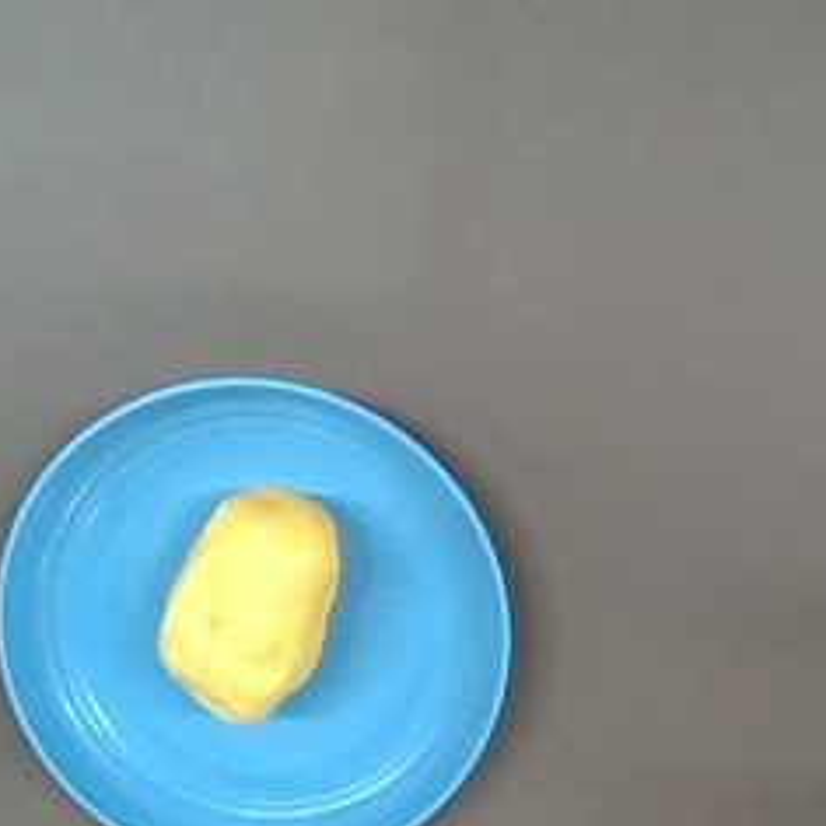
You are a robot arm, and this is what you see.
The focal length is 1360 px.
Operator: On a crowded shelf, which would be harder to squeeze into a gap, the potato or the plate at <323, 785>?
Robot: the plate
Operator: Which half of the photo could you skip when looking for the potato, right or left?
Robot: right
